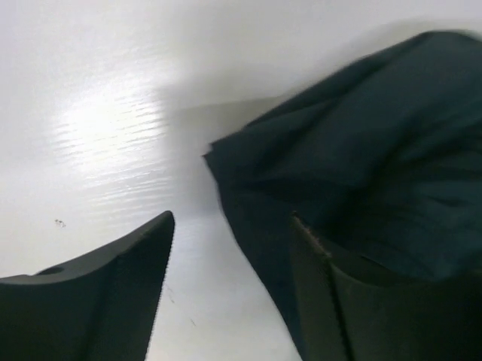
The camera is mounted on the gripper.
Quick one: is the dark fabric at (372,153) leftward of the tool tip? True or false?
false
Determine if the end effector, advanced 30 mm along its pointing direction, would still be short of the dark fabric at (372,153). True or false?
true
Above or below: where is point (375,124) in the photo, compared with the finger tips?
above
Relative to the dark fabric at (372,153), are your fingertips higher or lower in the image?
lower
